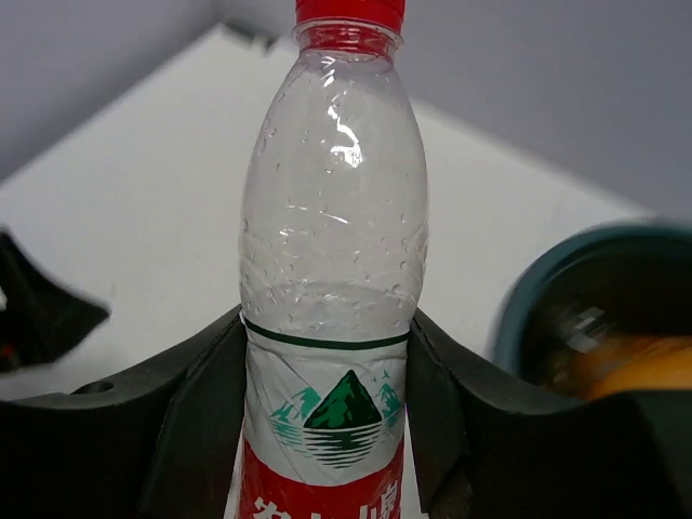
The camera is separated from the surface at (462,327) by 48.3 centimetres.
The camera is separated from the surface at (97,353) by 46.3 centimetres.
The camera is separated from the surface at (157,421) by 7.1 centimetres.
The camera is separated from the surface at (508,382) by 8.1 centimetres.
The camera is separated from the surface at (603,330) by 30.4 centimetres.
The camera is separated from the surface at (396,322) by 11.3 centimetres.
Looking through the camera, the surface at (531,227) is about 54.9 centimetres away.
